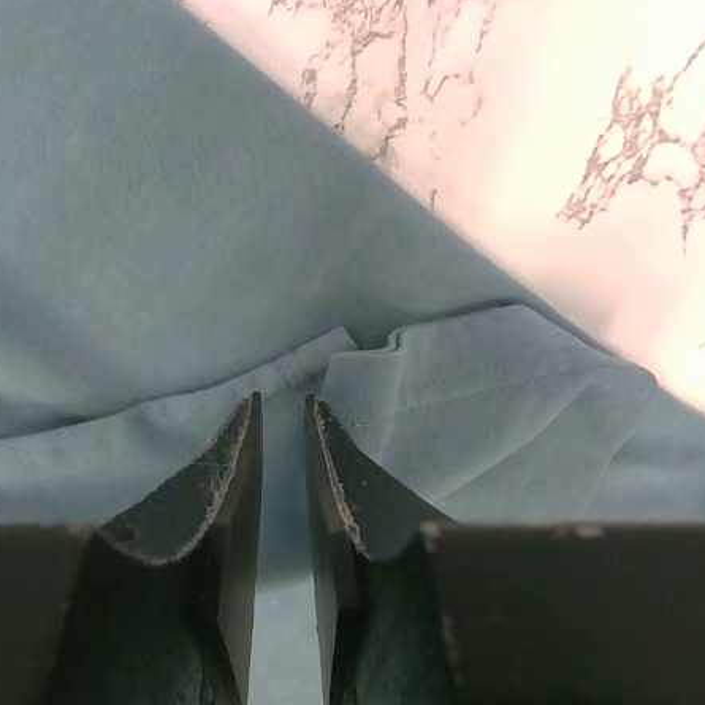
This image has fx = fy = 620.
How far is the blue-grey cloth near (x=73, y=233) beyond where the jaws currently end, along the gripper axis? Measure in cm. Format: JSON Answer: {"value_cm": 3.7}
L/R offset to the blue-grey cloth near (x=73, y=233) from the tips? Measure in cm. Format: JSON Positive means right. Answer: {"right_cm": -5.2}
